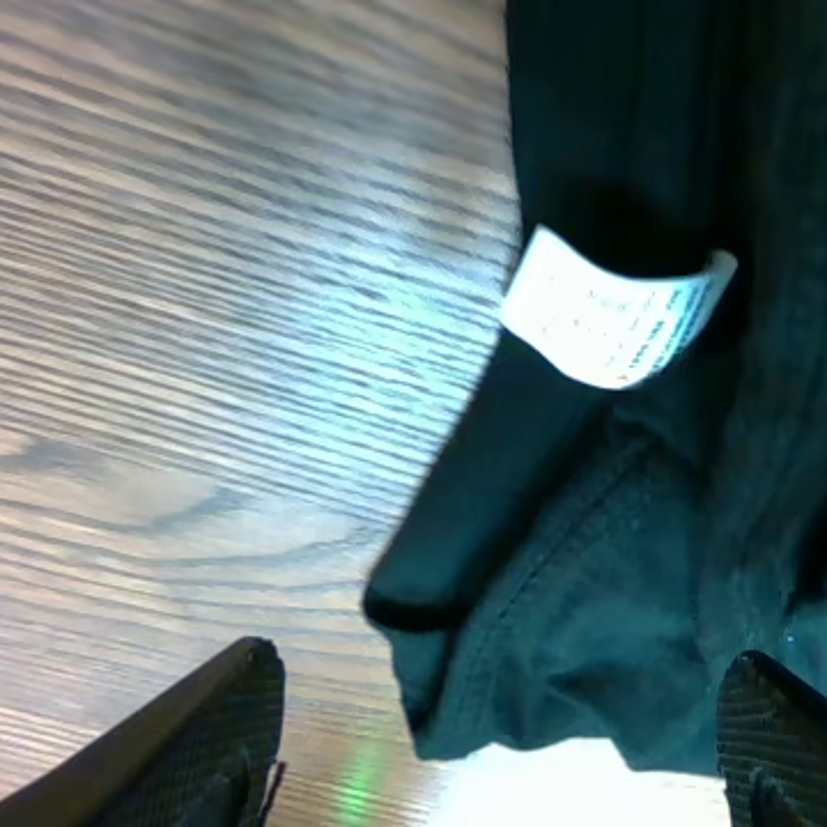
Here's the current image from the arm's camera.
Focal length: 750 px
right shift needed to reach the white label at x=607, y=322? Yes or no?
yes
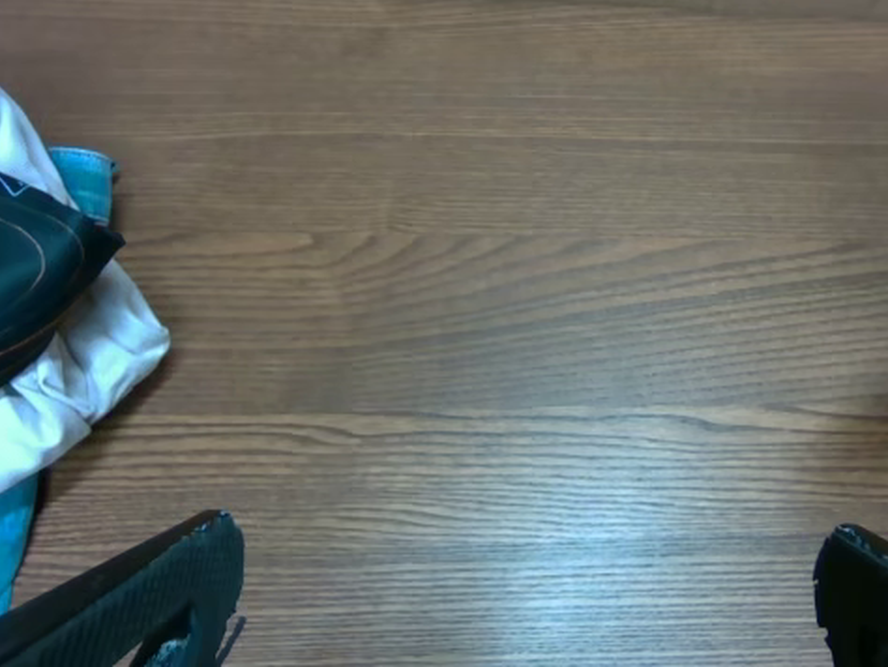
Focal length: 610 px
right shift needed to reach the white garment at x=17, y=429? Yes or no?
no
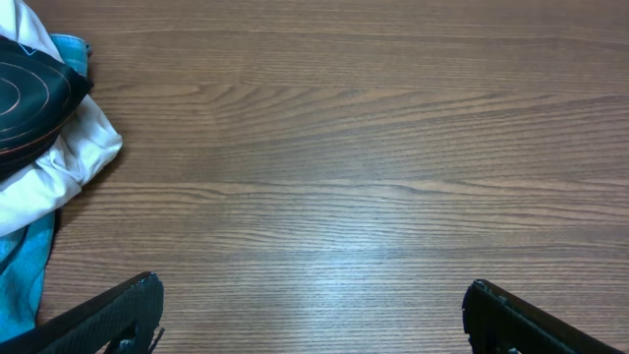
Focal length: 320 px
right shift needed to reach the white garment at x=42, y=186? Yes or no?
no
